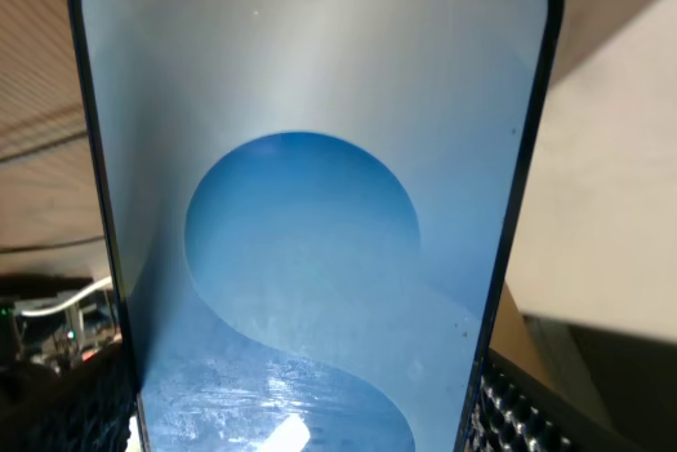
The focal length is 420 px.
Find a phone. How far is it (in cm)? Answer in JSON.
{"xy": [315, 114], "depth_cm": 6.7}
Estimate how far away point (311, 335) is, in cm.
8.3
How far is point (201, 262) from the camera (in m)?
0.077
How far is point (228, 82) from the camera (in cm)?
6.6
